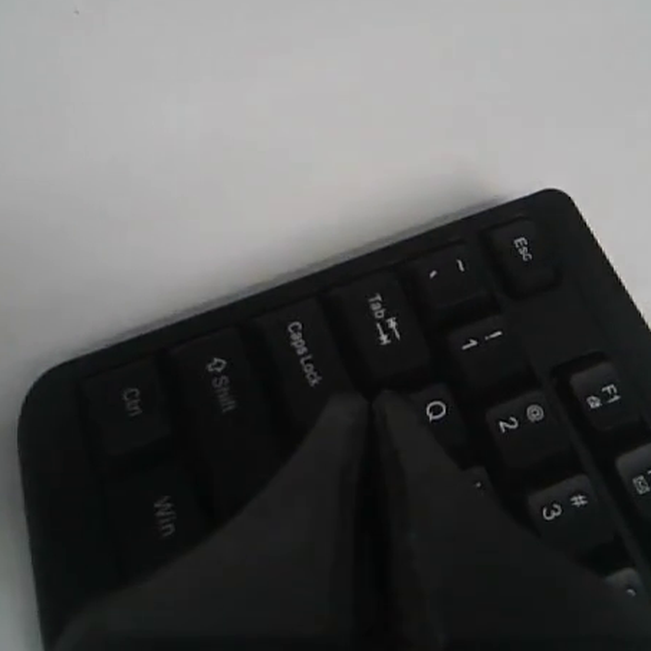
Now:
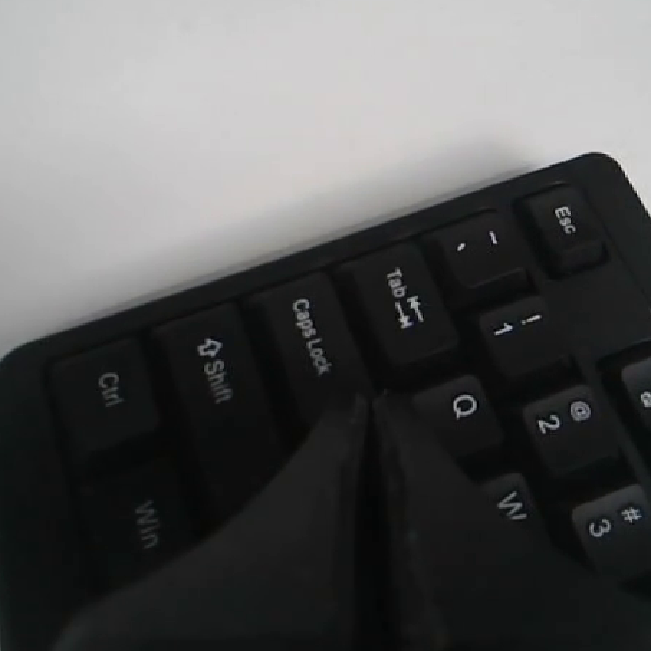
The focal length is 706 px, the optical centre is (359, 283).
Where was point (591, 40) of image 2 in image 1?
[551, 86]
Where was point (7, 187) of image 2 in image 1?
[38, 228]
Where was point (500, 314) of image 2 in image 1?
[467, 331]
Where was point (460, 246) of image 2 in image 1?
[432, 273]
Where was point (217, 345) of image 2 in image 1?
[223, 363]
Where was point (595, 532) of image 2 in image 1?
[547, 516]
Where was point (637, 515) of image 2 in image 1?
[584, 500]
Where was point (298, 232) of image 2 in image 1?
[293, 262]
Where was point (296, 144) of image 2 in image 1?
[290, 184]
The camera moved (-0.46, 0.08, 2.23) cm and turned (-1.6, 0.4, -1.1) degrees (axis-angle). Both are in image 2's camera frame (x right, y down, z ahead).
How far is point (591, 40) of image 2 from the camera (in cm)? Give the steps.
Match in image 1: (551, 86)
Lens distortion: small
Without the rotation = (551, 86) rotated by (1.6, -0.4, 1.1) degrees = (551, 69)
Shift in x = 551 - 591 = -40 px
Pixels from centre = 551 - 359 = 192 px
Depth = (focal length * move right - pixels from centre * move ahead) / shift = (706 * (-0.46) - 192 * 2.23) / (-40) = (-324.76 - 428.16) / (-40) = -752.92 / (-40) = 18.8 cm
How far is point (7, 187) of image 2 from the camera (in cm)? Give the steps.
Match in image 1: (38, 228)
Lens distortion: small
Without the rotation = (38, 228) rotated by (1.6, -0.4, 1.1) degrees = (32, 202)
Shift in x = 32 - 7 = 25 px
Pixels from centre = 32 - 359 = -327 px
Depth = (focal length * move right - pixels from centre * move ahead) / shift = (706 * (-0.46) - (-327) * 2.23) / 25 = (-324.76 - (-729.21)) / 25 = 404.45 / 25 = 16.2 cm
